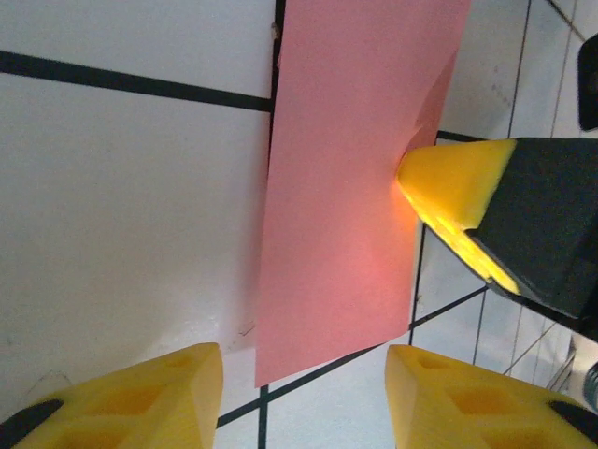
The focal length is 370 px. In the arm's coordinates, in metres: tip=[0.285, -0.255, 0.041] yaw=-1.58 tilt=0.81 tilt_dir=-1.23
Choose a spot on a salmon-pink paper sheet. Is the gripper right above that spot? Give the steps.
Salmon-pink paper sheet: at (366, 65)
Where the gripper would land: (232, 321)
Gap right in the picture ≈ 0.058 m
Gap up in the picture ≈ 0.083 m
Picture right, in the arm's axes = (cos(yaw), sin(yaw)) = (cos(-1.58), sin(-1.58)) = (-0.009, -1.000)
Picture up, in the arm's axes = (-sin(yaw), cos(yaw)) = (1.000, -0.009)
Move = gap right × picture right + gap up × picture up = 0.058 × (-0.009, -1.000) + 0.083 × (1.000, -0.009) = (0.082, -0.059) m
Target = tip + move = (0.285, -0.255) + (0.082, -0.059) = (0.367, -0.314) m
Distance to move = √(0.082² + (-0.059)²) = 0.101 m
Lined up (within 0.02 m)? 0.101 ≥ 0.02, so no
